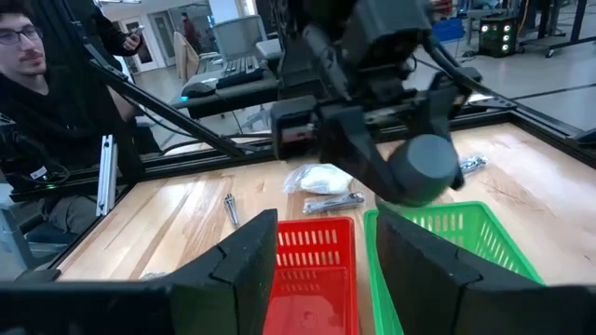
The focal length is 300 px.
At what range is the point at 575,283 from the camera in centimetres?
25.7

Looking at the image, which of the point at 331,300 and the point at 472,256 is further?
the point at 331,300

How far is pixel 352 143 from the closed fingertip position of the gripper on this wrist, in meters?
0.12

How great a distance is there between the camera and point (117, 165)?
592 mm

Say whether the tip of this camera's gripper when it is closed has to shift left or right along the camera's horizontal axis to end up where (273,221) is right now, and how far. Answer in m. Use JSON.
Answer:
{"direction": "left", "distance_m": 0.018}

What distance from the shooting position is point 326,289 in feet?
0.98

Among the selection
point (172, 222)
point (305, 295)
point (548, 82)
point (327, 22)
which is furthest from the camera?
point (548, 82)

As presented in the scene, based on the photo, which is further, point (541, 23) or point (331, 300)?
point (541, 23)

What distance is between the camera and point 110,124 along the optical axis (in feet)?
1.83

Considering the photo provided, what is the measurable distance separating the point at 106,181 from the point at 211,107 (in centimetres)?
44.2

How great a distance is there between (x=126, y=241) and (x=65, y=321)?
18.42 inches

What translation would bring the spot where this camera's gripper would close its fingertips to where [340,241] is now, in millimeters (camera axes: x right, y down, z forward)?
(32, 56, 198)

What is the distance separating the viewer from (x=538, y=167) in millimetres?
408

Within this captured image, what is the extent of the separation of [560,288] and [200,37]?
457.4 centimetres

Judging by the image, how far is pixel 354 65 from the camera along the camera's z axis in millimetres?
237

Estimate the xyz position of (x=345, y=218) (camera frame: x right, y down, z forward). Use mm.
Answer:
(47, 49, 298)

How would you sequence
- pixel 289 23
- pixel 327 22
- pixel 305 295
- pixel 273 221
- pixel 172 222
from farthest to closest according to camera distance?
pixel 172 222
pixel 289 23
pixel 305 295
pixel 327 22
pixel 273 221

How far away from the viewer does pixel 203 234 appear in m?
0.42

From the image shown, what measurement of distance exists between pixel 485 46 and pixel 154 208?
473.7cm

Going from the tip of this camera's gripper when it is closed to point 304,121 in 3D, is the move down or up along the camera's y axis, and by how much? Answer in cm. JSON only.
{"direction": "up", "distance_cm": 5.4}

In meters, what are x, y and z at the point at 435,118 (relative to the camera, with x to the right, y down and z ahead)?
(0.109, -0.039, 0.239)

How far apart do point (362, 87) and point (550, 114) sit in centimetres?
286.6

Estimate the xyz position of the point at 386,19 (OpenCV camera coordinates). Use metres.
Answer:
(0.060, -0.101, 0.204)

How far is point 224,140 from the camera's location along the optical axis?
57.9 cm

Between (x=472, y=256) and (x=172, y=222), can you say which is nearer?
(x=472, y=256)

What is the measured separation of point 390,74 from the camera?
0.804 feet

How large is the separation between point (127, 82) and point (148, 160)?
18.0 centimetres
